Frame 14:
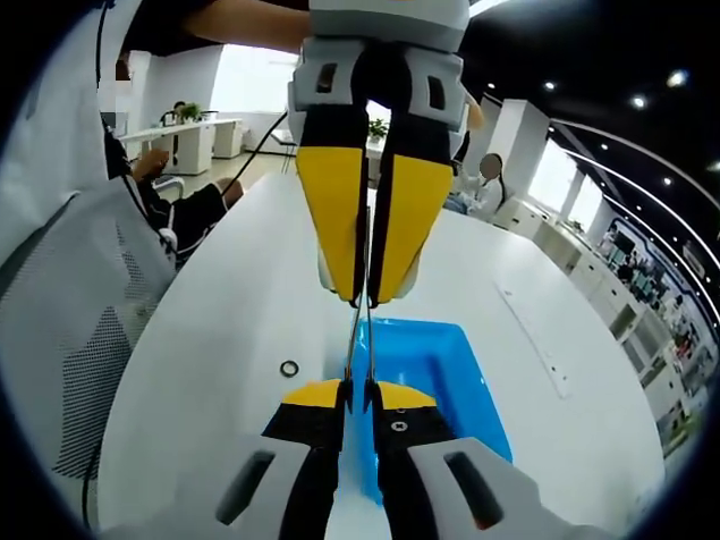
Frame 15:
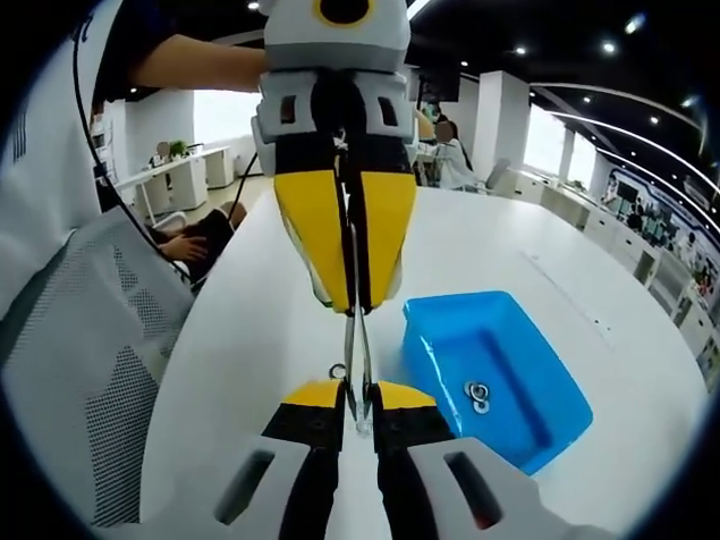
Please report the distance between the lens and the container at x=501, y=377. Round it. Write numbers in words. nineteen centimetres
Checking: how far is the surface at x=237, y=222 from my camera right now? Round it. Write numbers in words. eighty-eight centimetres
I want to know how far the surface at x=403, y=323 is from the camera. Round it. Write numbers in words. twenty-five centimetres
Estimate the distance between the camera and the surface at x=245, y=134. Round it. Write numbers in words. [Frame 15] three hundred fifty-one centimetres
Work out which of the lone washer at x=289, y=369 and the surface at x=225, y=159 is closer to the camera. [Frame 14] the lone washer at x=289, y=369
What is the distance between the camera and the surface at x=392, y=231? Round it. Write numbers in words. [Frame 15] eight centimetres
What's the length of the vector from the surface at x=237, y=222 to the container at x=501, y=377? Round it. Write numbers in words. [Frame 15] ninety-nine centimetres
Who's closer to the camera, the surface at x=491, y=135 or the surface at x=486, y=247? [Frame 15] the surface at x=486, y=247
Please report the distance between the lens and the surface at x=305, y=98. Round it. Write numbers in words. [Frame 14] seven centimetres
